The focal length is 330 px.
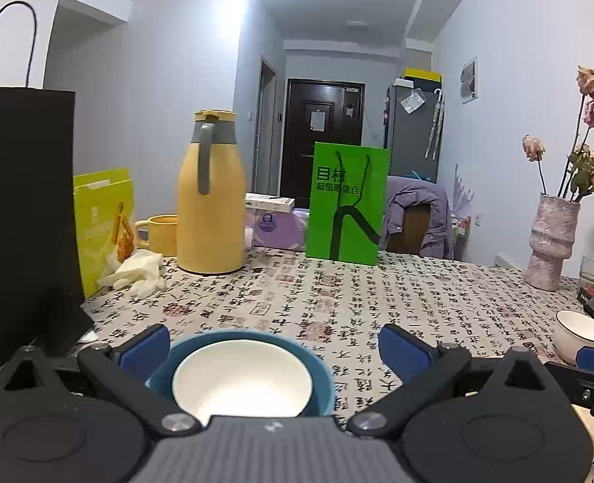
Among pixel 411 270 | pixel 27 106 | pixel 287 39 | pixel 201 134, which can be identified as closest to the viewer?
pixel 27 106

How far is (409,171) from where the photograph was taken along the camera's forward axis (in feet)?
10.548

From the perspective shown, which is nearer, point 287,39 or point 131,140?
point 131,140

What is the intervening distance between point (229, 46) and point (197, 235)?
110.78 inches

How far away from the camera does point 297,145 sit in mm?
5129

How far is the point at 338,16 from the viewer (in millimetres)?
3398

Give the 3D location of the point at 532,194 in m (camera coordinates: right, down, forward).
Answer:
(1.197, -0.238, 1.332)

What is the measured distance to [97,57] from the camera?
2842 mm

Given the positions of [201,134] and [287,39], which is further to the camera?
[287,39]

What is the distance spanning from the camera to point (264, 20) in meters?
3.305

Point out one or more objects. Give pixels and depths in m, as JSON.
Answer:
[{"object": "yellow-green bag", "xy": [104, 226], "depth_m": 0.513}, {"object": "yellow mug", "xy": [158, 235], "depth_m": 0.706}, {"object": "pink vase", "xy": [551, 241], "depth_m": 0.666}, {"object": "tablecloth", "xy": [343, 301], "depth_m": 0.580}, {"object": "white bowl", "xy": [242, 386], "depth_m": 0.295}, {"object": "bright green bag", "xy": [347, 204], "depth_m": 0.766}]

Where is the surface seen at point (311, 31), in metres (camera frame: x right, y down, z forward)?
(0.248, -3.011, 4.030)

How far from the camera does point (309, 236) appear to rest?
798mm

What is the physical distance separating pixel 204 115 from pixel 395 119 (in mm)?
2996

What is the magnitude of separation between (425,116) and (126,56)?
3253mm

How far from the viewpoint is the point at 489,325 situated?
513 mm

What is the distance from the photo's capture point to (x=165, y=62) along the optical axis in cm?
278.8

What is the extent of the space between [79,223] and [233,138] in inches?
13.37
